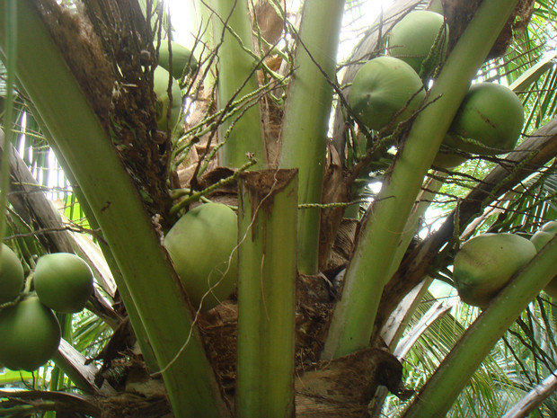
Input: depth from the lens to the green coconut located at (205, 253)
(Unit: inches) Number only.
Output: 64.9
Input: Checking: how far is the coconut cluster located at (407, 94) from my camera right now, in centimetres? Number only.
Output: 185.1
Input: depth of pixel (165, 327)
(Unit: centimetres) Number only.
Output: 159.9
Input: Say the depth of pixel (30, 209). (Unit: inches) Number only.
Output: 81.6
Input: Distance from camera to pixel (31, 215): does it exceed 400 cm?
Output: No.
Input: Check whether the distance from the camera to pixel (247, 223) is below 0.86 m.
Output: No.
